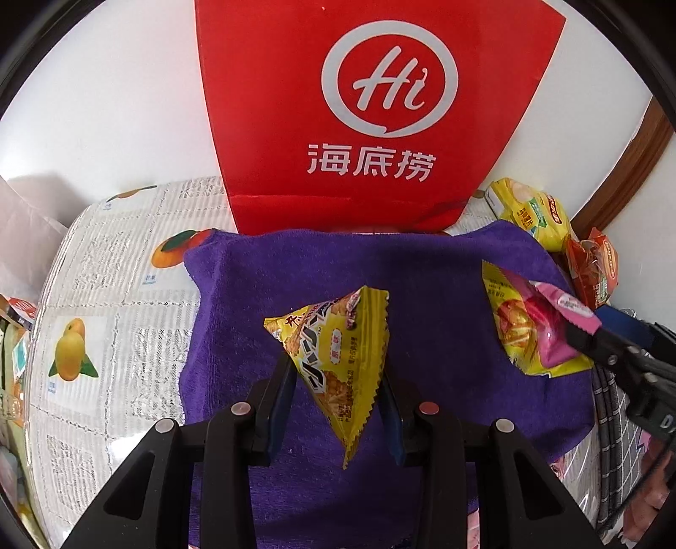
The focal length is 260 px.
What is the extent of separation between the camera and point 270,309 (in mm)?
181

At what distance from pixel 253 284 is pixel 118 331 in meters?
0.140

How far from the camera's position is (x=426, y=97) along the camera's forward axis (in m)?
0.120

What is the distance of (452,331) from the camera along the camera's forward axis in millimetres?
200

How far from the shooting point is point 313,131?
0.144m

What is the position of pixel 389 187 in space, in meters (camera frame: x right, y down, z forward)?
(0.045, -0.085, 0.194)

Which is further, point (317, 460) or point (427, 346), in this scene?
point (427, 346)

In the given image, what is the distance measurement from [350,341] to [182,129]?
29.6cm

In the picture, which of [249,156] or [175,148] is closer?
[249,156]

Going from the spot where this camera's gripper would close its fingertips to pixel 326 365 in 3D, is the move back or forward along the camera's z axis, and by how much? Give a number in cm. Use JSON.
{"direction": "back", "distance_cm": 4.4}

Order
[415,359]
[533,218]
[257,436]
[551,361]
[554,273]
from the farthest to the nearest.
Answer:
[533,218] > [554,273] > [415,359] > [551,361] > [257,436]

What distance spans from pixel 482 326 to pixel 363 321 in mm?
175

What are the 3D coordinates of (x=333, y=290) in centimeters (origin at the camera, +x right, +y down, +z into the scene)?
(0.0, -0.2, 19.6)

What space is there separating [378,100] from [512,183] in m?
0.268

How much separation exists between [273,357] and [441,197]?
0.629 feet

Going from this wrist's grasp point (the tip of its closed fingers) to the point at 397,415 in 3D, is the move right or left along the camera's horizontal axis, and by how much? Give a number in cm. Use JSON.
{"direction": "right", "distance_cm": 2.1}

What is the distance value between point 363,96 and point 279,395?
0.532 ft

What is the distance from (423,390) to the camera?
0.177 meters

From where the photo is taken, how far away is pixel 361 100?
0.124 meters

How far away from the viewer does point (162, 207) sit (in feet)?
0.808

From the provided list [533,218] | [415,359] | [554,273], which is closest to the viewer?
[415,359]

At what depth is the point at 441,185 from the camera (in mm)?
193

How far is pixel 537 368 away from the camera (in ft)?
0.434

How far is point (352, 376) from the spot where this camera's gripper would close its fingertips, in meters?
0.047

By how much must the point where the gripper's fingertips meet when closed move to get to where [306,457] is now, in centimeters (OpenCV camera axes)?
(-1.7, 6.9, 1.0)

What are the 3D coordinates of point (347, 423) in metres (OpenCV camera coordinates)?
(0.005, 0.046, 0.084)
